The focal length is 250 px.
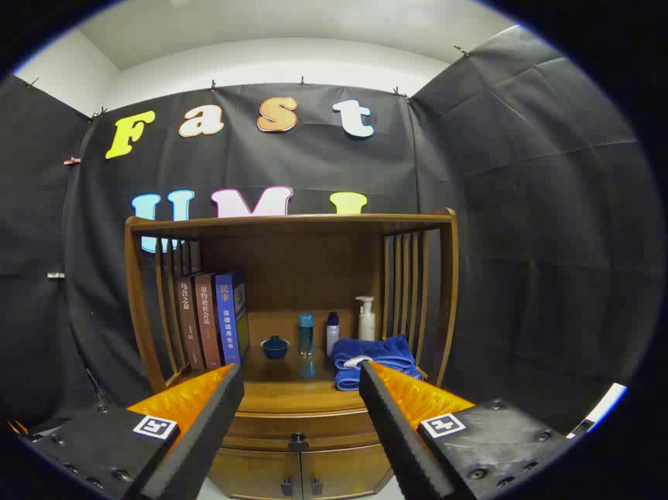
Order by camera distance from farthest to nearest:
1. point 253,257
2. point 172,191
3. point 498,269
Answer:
point 172,191
point 498,269
point 253,257

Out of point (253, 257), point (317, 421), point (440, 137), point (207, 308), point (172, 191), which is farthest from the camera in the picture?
point (440, 137)

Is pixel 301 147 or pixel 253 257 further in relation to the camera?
pixel 301 147

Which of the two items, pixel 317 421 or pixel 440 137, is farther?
pixel 440 137

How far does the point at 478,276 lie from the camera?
897mm

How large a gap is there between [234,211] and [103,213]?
0.714m

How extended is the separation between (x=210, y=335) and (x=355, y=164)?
99.1 centimetres

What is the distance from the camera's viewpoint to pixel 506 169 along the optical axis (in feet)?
2.427

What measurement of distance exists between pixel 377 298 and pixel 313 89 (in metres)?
1.353

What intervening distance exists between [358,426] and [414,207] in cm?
102.1

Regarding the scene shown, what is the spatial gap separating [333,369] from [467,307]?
68.1cm

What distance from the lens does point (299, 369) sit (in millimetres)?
548

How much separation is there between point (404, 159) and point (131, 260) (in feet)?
4.005

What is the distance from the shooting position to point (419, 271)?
0.527 m

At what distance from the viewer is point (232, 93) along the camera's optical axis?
1.105 meters

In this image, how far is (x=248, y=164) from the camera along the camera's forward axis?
1022 mm

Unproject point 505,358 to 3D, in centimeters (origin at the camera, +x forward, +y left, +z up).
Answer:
(68.9, -65.0, -43.8)

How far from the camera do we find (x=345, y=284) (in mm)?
732

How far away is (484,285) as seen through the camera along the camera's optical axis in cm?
86.0

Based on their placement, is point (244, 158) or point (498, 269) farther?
point (244, 158)

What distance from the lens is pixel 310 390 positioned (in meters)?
0.446

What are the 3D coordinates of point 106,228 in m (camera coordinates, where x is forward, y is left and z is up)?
(0.839, 1.066, 0.141)

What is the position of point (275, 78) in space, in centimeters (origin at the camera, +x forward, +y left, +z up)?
(120.6, 31.2, 124.9)
